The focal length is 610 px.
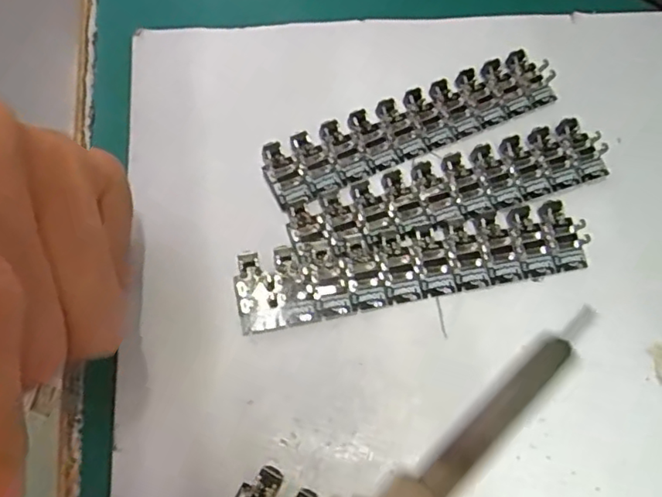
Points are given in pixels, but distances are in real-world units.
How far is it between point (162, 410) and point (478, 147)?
131 mm

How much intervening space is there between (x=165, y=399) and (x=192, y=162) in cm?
7.8

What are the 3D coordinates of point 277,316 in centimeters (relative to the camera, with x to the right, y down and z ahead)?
(-1.6, 2.0, 18.2)

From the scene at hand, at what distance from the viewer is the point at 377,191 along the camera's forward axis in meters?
0.200

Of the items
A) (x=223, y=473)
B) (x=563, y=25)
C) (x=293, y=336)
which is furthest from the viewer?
(x=563, y=25)

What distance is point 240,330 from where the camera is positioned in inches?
7.10

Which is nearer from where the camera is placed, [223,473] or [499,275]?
[223,473]

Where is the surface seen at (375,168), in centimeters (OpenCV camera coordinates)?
(1.5, -2.7, 20.5)

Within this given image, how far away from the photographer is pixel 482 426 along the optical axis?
11.4 centimetres

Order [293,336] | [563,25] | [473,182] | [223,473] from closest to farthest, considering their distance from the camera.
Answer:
1. [223,473]
2. [293,336]
3. [473,182]
4. [563,25]

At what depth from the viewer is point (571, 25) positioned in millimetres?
248

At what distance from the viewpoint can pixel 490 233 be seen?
19.3 centimetres

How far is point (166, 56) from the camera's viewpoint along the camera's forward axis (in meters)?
0.225

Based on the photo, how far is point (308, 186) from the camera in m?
0.201

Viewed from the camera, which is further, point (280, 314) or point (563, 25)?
point (563, 25)

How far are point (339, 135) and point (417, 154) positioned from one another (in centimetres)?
2.8

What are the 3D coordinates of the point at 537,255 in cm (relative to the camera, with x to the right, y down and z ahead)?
(6.6, 0.2, 19.3)

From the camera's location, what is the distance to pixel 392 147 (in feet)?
0.683

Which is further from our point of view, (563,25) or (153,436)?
(563,25)

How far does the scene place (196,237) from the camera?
188 millimetres

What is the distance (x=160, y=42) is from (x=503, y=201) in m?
0.140

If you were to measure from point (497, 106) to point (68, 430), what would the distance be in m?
0.174
